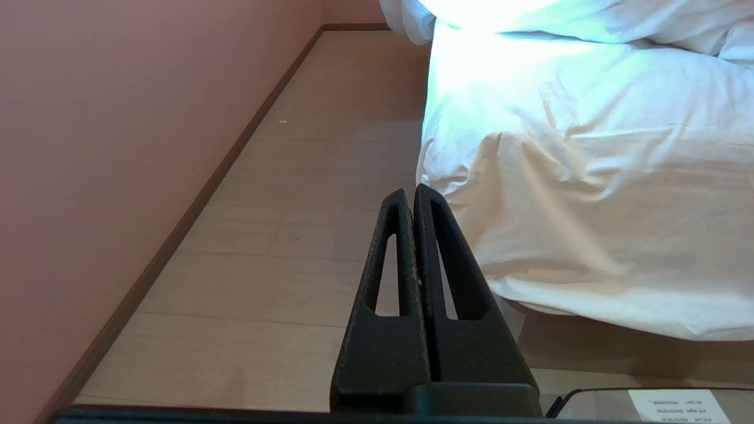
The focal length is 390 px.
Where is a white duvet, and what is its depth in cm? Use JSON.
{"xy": [587, 156], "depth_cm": 42.0}
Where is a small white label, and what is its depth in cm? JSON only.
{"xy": [663, 405], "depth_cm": 49.0}
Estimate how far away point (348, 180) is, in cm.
124.7
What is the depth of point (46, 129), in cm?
67.7
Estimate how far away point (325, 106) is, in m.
1.65
